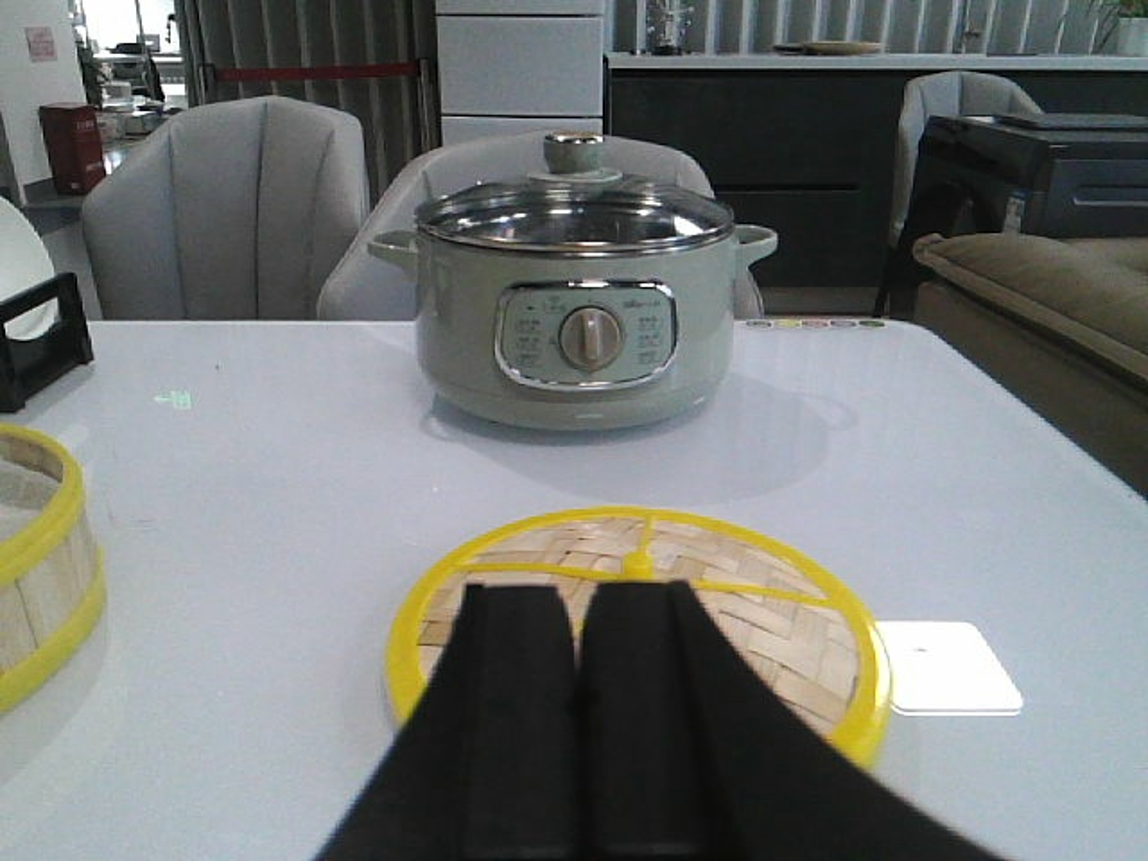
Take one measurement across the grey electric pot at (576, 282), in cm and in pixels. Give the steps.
Physical size ~ 25.2 cm
Opposite edges: (418, 211), (722, 377)
Apparent size = sqrt((722 - 418)**2 + (377 - 211)**2) = 346 px
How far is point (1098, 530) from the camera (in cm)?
51.8
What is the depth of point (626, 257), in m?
0.563
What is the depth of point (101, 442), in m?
0.618
